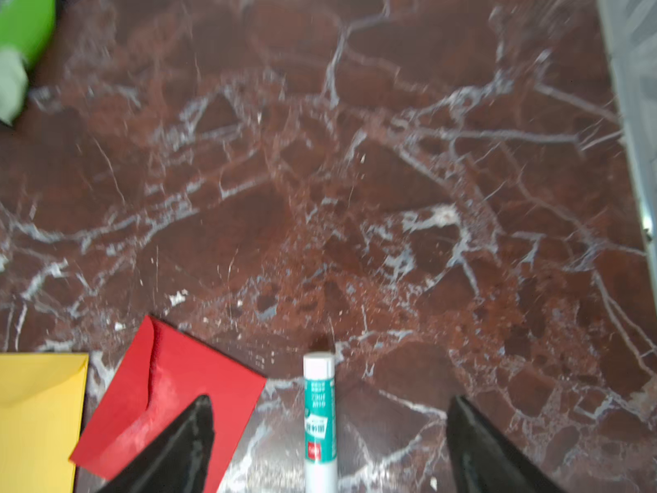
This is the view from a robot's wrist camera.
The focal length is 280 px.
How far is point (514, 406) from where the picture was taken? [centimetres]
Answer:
22.3 centimetres
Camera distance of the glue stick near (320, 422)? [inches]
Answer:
7.8 inches
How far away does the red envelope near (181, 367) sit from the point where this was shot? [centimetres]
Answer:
22.0 centimetres
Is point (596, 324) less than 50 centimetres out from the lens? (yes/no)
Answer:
yes
